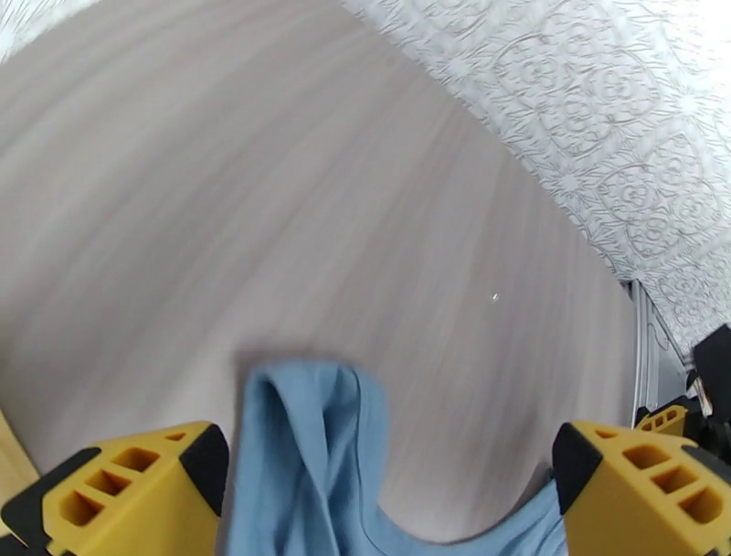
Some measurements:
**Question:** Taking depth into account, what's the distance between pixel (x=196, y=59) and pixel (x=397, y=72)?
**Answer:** 21.2 cm

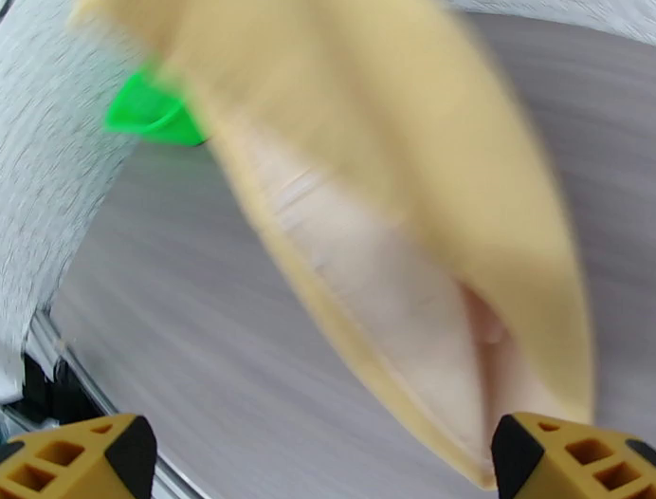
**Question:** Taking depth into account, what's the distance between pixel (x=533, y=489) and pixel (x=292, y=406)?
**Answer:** 30.4 cm

